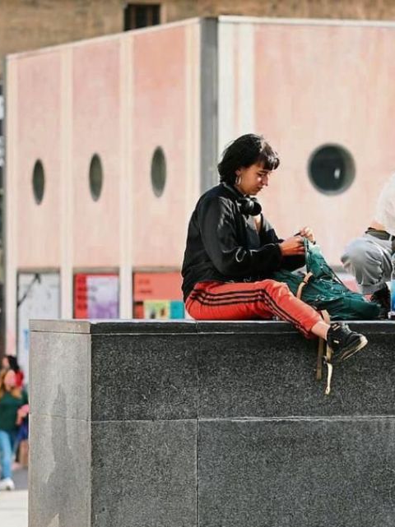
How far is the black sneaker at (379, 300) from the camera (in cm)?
2029.7
